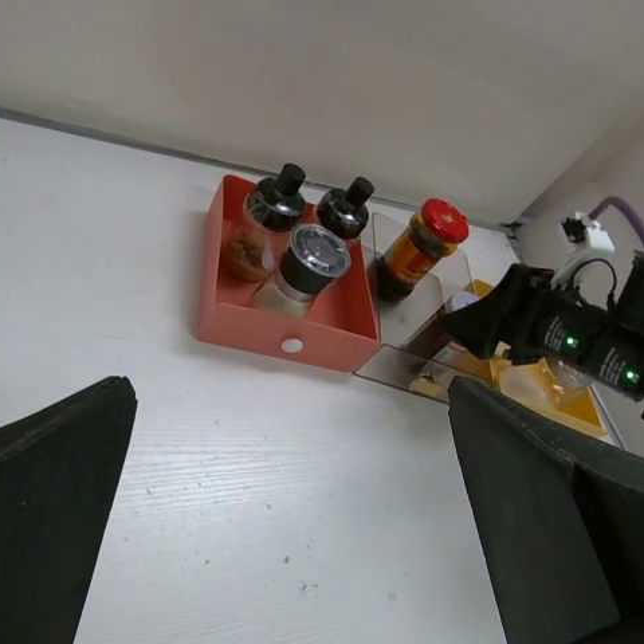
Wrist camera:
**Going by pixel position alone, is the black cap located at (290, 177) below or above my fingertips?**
above

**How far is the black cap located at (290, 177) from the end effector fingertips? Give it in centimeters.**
39.8

